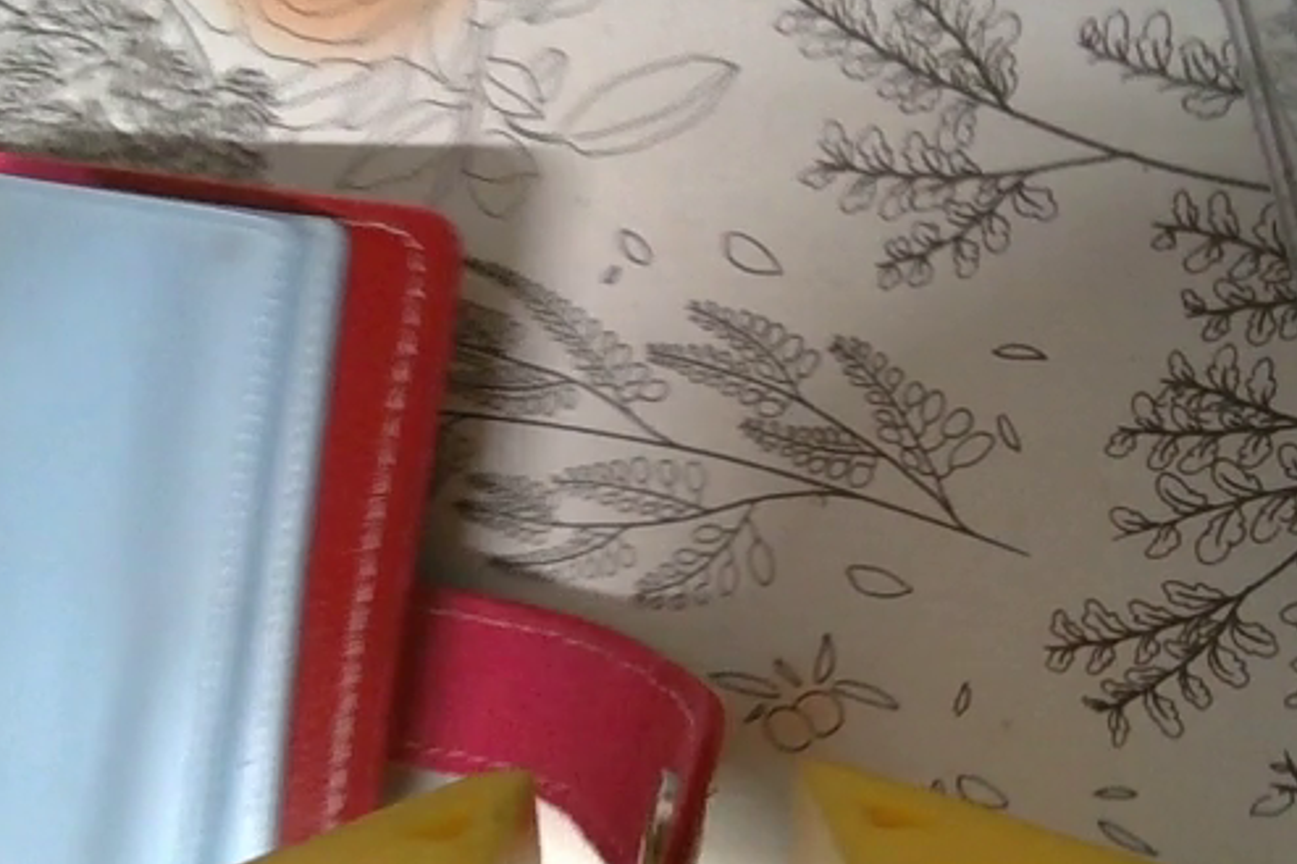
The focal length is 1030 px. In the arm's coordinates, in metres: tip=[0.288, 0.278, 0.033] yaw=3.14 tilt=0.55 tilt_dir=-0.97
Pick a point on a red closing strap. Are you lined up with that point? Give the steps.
Red closing strap: pixel (581, 728)
Spot straight below the gripper: (696, 781)
Gap right in the image ≈ -0.014 m
Gap up in the image ≈ 0.003 m
Image right, in the arm's axes = (cos(yaw), sin(yaw)) = (cos(3.14), sin(3.14)) = (-1.000, 0.002)
Image up, in the arm's axes = (-sin(yaw), cos(yaw)) = (-0.002, -1.000)
Move = gap right × image right + gap up × image up = -0.014 × (-1.000, 0.002) + 0.003 × (-0.002, -1.000) = (0.014, -0.003) m
Target = tip + move = (0.288, 0.278) + (0.014, -0.003) = (0.302, 0.275) m
Length of the move = √(0.014² + (-0.003)²) = 0.014 m
Lined up (within 0.02 m)? 0.014 < 0.02, so yes
